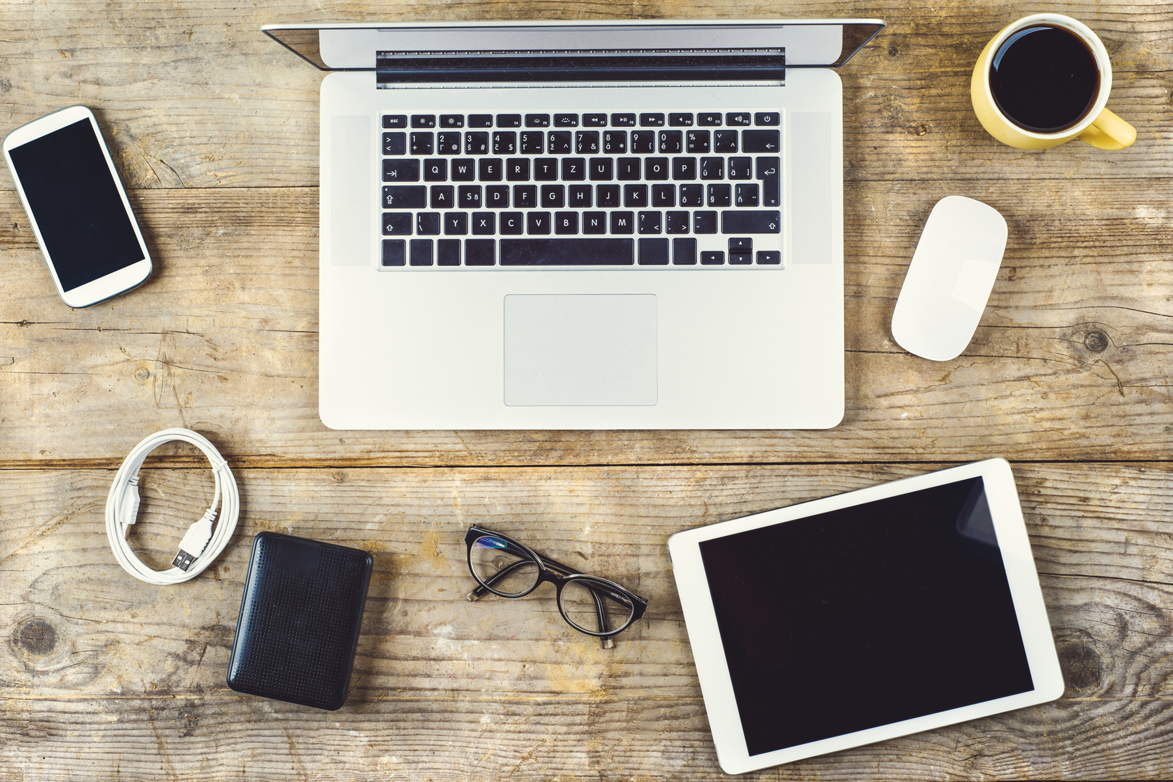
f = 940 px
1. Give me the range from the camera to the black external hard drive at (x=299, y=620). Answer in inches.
25.0 inches.
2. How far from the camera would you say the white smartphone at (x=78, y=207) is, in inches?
Looks like 26.2 inches.
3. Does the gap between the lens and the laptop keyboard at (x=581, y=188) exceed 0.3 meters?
yes
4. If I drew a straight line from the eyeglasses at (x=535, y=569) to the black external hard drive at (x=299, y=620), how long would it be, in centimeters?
~16.5 centimeters
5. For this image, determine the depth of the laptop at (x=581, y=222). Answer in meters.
Its depth is about 0.644 meters.
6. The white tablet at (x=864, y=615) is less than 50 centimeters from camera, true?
no
